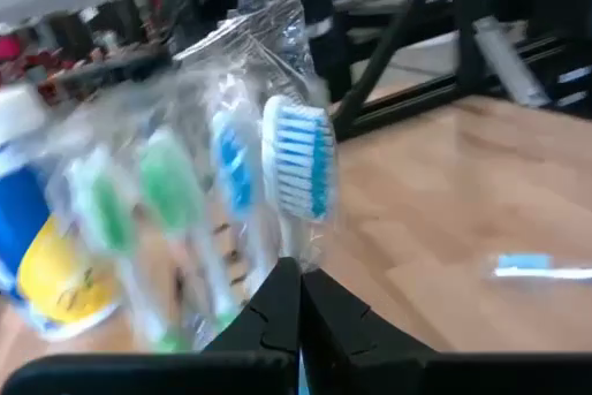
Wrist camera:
the yellow label width across	3.2 inches
